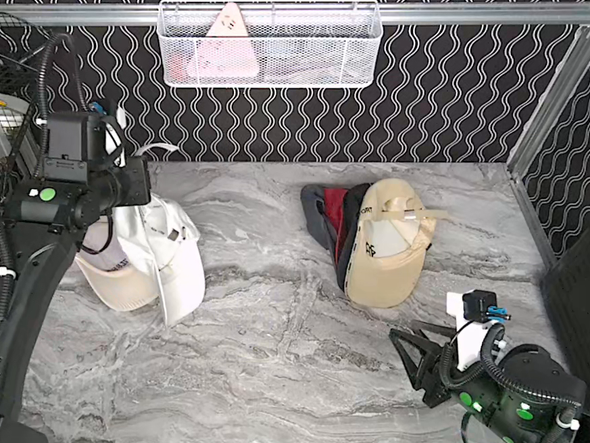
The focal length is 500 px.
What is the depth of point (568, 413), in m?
0.474
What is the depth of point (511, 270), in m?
1.044
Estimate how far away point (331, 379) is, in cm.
90.0
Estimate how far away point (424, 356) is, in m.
0.607
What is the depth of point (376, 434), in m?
0.842
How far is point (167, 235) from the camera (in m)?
0.882
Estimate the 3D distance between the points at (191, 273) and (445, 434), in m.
0.520
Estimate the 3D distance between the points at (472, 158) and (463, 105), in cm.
17.6
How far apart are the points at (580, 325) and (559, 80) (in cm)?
51.3
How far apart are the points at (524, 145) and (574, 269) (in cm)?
40.9
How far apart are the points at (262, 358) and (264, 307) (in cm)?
10.5
